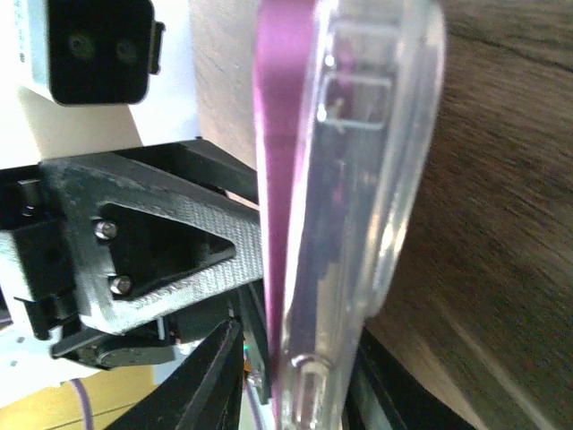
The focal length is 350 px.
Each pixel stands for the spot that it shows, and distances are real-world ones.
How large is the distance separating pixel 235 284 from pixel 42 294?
0.07m

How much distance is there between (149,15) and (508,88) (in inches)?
5.23

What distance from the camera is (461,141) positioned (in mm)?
73

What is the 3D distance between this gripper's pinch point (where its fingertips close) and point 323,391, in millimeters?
17

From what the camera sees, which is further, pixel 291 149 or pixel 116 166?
pixel 116 166

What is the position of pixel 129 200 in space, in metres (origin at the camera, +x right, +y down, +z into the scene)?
(-0.050, -0.005, 0.112)

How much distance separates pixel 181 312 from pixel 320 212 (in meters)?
0.28

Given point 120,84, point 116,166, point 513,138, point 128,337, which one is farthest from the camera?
point 128,337

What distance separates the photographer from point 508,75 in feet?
0.20

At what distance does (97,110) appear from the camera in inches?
5.75

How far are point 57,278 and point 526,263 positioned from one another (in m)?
0.14

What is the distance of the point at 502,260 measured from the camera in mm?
68

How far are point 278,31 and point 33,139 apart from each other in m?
0.12

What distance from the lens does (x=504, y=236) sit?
67 mm

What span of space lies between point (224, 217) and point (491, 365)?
0.251 feet

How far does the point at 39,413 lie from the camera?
3.05m

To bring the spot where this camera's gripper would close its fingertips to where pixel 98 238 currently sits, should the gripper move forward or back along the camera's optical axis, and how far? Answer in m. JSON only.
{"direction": "forward", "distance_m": 0.023}

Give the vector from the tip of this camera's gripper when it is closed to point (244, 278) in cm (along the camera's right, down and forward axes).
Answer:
(-1.4, -1.5, 1.2)

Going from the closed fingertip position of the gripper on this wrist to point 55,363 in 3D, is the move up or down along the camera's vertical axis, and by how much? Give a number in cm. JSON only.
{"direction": "down", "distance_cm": 8.9}

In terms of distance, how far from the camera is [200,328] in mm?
319

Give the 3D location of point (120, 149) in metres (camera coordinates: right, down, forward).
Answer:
(-0.070, -0.028, 0.149)

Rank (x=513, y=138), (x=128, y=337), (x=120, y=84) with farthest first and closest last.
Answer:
1. (x=128, y=337)
2. (x=120, y=84)
3. (x=513, y=138)

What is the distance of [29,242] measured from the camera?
0.12 m

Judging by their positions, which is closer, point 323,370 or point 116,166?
point 323,370

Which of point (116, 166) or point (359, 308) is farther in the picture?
point (116, 166)

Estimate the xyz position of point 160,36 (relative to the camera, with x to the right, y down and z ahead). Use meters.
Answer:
(-0.054, -0.078, 0.151)

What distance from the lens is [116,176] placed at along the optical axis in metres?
0.11
